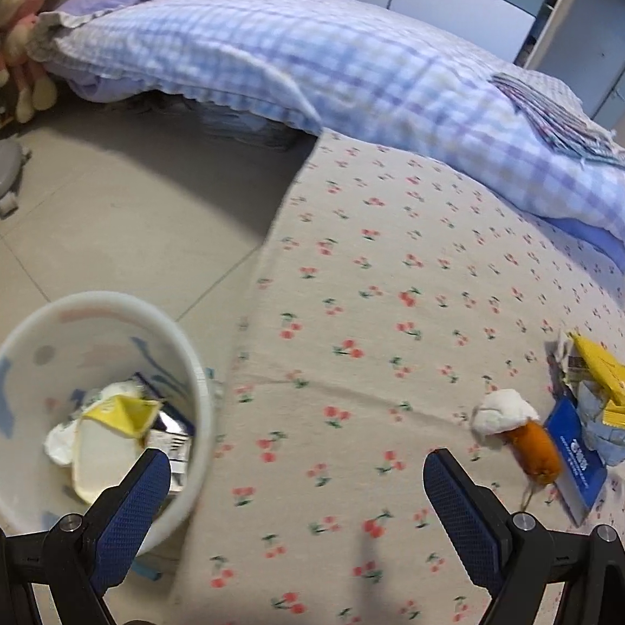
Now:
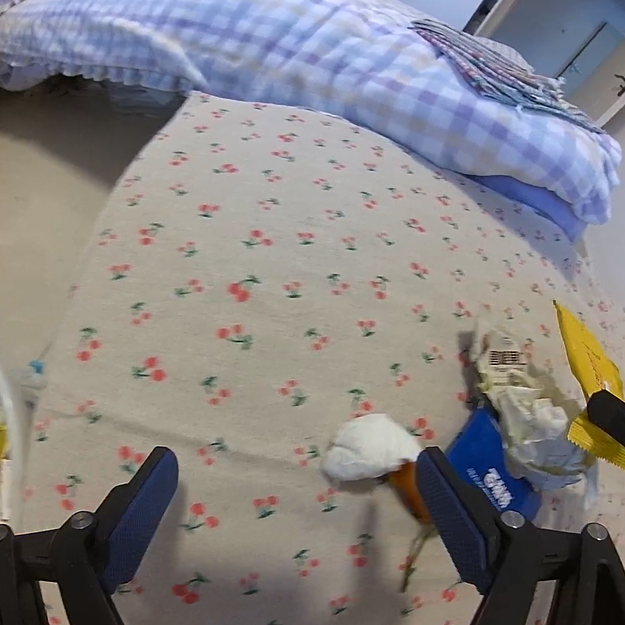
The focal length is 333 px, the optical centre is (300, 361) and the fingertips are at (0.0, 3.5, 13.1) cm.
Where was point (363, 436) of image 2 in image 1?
[503, 400]
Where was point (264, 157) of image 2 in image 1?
[401, 195]
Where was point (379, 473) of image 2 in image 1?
[515, 426]
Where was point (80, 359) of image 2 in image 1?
[283, 337]
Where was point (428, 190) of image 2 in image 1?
[516, 230]
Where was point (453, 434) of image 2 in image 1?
[547, 414]
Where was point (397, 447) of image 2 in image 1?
[525, 408]
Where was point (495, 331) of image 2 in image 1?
[571, 342]
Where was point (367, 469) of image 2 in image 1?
[507, 423]
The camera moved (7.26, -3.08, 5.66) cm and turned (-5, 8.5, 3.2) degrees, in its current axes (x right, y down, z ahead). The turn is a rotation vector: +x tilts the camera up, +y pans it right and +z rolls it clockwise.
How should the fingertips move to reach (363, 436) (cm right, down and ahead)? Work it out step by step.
Match in image 1: (503, 400)
Lens distortion: too large to triangulate
Depth by eye ≈ 14.9 cm
Right of the camera ≈ 2.9 cm
Down from the camera ≈ 3.5 cm
Offset = (right, down, depth) - fingertips = (2.9, 3.5, 14.9) - (0.0, 3.5, 13.1) = (2.9, 0.0, 1.8) cm
If I closed now, would that point be between the fingertips? no
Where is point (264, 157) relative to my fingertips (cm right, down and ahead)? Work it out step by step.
Match in image 1: (401, 195)
Lens distortion: too large to triangulate
Depth by eye ≈ 21.9 cm
Right of the camera ≈ -2.8 cm
Down from the camera ≈ -15.5 cm
Offset = (right, down, depth) - fingertips = (-2.8, -15.5, 21.9) - (0.0, 3.5, 13.1) = (-2.8, -19.0, 8.8) cm
If I closed now, would that point be between the fingertips? no
